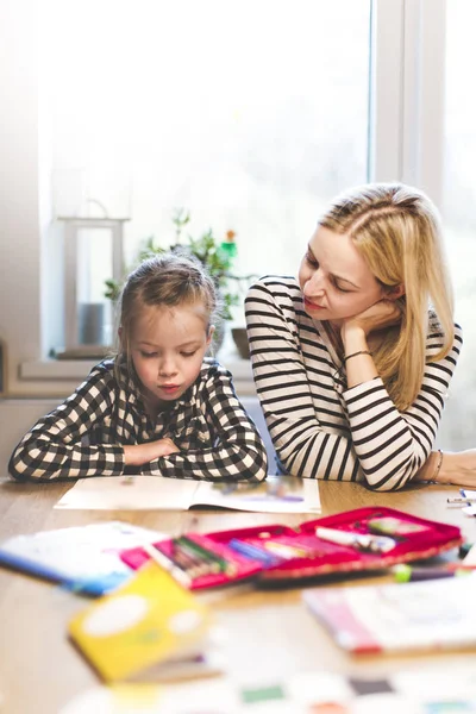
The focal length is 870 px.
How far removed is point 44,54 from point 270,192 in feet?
2.33

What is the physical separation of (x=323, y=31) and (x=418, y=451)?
145 centimetres

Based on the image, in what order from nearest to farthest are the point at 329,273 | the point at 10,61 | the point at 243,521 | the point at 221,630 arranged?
the point at 221,630, the point at 243,521, the point at 329,273, the point at 10,61

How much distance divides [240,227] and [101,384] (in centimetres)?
103

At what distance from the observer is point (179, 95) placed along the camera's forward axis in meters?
2.41

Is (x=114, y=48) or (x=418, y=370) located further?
(x=114, y=48)

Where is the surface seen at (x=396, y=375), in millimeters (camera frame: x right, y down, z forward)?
(284, 33, 1549)

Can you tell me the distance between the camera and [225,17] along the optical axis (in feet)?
7.86

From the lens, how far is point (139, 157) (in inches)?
95.1

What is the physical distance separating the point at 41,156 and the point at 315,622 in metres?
1.78

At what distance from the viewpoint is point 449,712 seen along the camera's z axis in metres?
0.61

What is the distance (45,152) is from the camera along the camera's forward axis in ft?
7.64

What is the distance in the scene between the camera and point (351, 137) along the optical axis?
8.07 feet

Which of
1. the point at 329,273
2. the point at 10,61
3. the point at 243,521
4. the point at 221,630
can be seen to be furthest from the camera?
the point at 10,61

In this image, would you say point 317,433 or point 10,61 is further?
point 10,61

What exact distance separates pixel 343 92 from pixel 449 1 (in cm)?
36

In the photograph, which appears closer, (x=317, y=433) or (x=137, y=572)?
(x=137, y=572)

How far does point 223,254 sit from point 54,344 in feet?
1.78

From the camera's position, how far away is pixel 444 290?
1.49m

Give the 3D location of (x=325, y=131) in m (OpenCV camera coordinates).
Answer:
(0.25, -0.64, 2.46)

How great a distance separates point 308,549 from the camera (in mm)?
912

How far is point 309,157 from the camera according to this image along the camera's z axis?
246 centimetres

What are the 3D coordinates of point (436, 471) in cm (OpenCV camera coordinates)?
(34, 19, 147)
